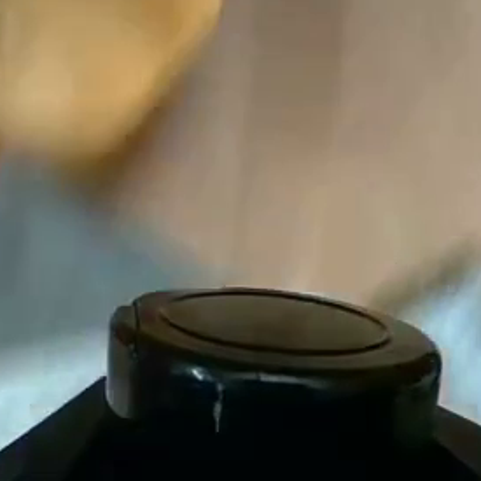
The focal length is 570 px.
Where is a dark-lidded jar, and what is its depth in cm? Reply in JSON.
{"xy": [271, 385], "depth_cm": 6.3}
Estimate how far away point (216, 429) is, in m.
0.066
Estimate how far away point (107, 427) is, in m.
0.083
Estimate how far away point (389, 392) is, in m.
0.066
